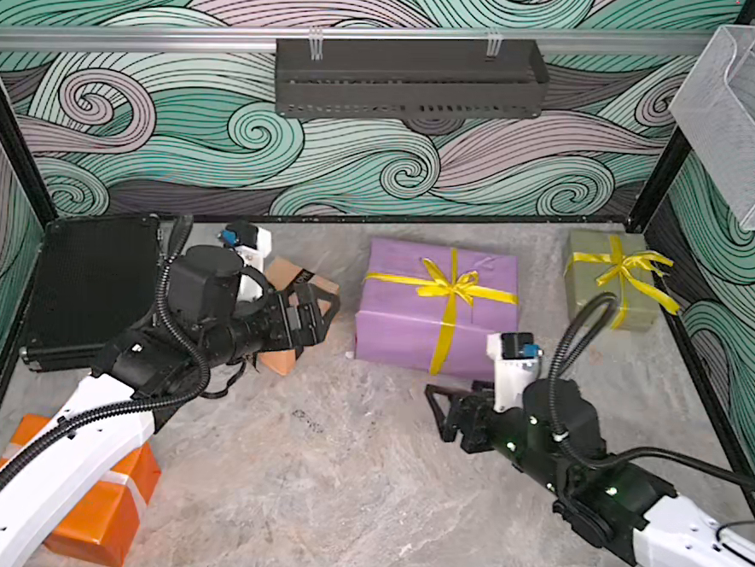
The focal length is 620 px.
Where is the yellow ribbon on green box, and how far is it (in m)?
(628, 269), 1.062 m
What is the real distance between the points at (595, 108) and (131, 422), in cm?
96.2
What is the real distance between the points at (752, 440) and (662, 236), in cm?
40.5
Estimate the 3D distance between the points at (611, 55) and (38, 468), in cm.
101.5
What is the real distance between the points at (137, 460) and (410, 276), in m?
0.486
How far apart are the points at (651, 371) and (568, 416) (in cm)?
52.1
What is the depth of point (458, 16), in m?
0.966
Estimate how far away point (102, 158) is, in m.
1.170
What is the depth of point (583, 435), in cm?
59.6
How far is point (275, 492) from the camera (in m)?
0.888
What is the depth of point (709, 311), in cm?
106.9
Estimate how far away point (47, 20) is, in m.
0.964
